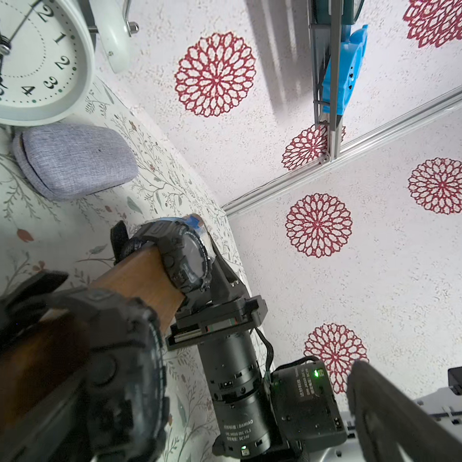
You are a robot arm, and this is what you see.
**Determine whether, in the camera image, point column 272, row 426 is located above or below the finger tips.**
below

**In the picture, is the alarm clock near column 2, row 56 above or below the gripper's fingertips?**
above

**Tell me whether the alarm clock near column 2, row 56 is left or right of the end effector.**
left

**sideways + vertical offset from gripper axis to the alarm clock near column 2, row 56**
left by 14.0 cm, up by 10.5 cm

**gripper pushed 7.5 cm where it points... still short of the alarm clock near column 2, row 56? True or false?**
true

